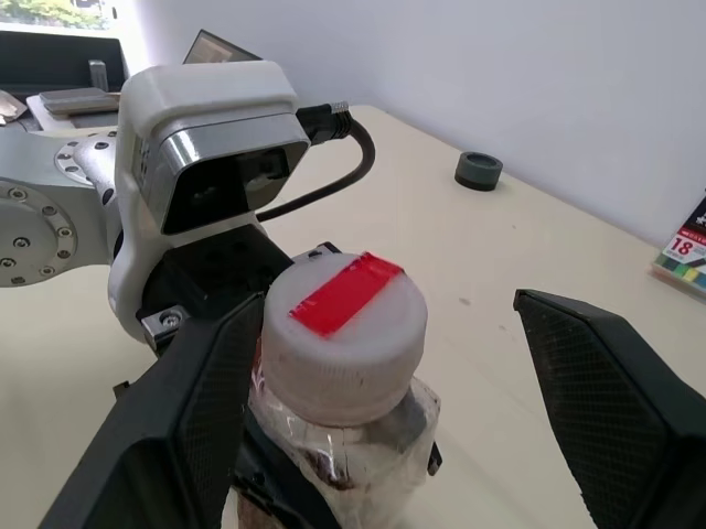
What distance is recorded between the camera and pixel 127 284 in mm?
173

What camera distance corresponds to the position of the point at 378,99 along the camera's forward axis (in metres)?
0.908

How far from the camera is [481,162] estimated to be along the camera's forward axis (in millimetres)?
670

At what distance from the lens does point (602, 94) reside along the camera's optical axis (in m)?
0.599

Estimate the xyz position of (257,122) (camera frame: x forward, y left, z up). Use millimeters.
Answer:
(124, 25, 40)

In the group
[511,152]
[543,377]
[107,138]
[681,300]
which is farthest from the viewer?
[511,152]

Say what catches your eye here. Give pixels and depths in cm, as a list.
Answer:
- cap (345,320): 10.3 cm

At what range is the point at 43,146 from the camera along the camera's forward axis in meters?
0.207

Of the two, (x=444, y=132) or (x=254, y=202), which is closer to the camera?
(x=254, y=202)

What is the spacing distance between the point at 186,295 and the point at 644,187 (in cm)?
64.2

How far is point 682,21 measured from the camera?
51.8 cm

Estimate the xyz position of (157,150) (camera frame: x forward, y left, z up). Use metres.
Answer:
(0.116, 0.050, 0.030)

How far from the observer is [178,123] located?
0.373 ft

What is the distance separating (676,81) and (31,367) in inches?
28.62

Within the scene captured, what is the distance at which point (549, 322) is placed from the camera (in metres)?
0.090

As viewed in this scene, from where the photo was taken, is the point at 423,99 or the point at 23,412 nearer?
the point at 23,412

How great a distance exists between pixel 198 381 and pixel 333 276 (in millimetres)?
55
